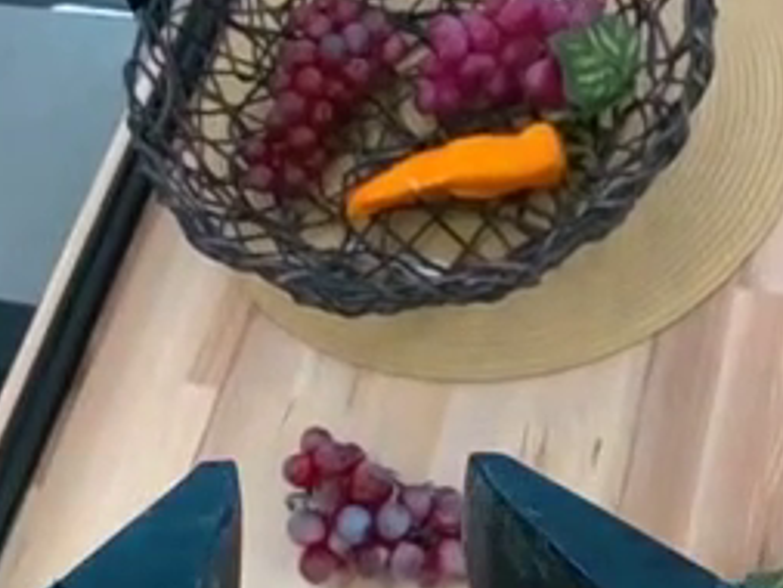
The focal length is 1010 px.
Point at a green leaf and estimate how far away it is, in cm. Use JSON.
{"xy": [598, 54], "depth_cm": 55.4}
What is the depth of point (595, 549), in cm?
8.1
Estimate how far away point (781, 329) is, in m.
0.514
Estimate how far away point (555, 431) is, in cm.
52.6
